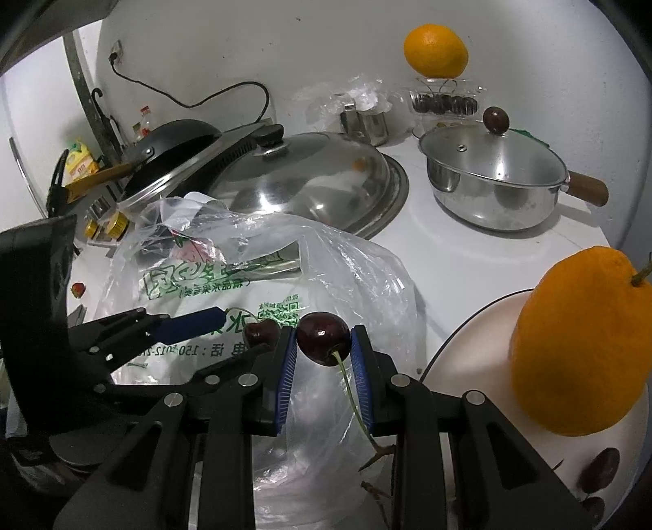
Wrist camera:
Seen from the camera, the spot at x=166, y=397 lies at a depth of 6.4 centimetres.
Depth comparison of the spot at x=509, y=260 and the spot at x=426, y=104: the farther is the spot at x=426, y=104.
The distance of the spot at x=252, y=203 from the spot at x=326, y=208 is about 8.0 centimetres.
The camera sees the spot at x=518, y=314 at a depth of 12.1 centimetres.
